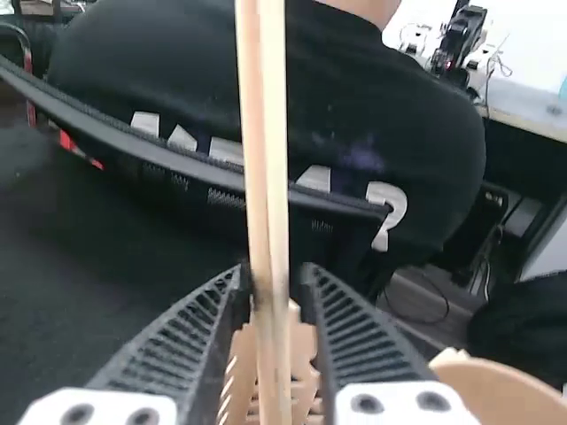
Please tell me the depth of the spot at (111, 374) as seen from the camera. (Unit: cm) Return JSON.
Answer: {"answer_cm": 8.3}
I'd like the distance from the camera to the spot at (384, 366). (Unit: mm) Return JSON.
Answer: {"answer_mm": 86}
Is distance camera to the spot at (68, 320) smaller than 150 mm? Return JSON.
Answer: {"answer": false}
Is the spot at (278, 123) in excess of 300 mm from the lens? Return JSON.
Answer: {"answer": false}
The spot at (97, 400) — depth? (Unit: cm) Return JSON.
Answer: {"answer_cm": 7.5}
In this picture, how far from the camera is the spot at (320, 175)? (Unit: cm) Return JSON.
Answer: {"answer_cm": 40.3}
